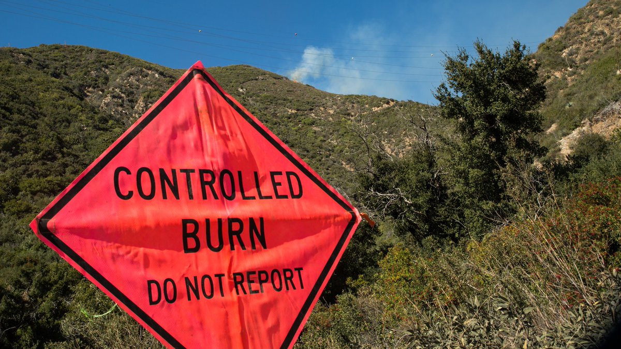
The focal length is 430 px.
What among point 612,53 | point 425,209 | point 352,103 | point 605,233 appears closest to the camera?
point 605,233

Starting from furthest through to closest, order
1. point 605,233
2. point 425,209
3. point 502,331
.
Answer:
point 425,209 → point 605,233 → point 502,331

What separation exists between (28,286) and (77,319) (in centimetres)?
718

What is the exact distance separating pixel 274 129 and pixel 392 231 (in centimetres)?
2207

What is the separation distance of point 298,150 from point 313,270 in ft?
129

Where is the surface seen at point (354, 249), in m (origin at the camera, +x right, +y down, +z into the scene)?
(2.84, 4.84, 27.66)

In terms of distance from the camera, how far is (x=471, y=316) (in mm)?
4602

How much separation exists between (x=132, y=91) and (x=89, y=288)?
3559 centimetres

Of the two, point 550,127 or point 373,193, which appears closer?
point 373,193

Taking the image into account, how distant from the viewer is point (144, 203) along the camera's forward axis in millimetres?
2451

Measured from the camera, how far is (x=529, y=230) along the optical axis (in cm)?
468

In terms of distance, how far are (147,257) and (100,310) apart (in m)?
15.1

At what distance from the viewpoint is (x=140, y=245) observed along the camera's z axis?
2363 mm

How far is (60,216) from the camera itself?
2.25 m

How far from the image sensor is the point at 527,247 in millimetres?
5238

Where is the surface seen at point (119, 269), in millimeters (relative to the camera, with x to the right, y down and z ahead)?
(-1013, 503, 2293)

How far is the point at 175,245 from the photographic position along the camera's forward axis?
244cm

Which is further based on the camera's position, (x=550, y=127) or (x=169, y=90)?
(x=550, y=127)

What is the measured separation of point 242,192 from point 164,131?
0.60m

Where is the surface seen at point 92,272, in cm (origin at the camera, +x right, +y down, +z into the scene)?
(-112, 51, 222)

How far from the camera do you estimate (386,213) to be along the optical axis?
26406mm

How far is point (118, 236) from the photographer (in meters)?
2.34
